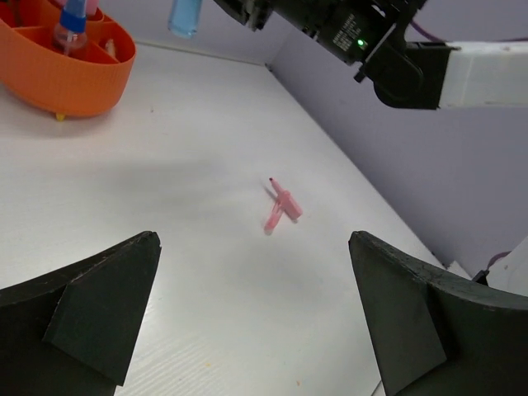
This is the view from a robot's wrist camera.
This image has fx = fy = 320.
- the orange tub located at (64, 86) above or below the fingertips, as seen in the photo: above
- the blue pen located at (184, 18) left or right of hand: left
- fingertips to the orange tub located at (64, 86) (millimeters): 337
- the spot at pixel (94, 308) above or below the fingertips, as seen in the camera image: below
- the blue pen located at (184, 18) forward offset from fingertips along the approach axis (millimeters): 247
